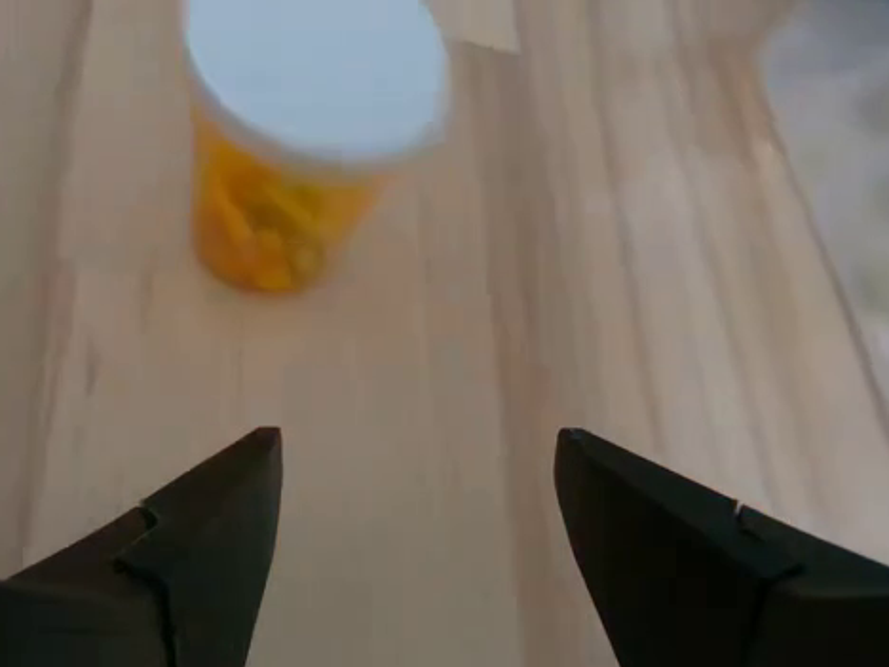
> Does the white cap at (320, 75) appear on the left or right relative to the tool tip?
left
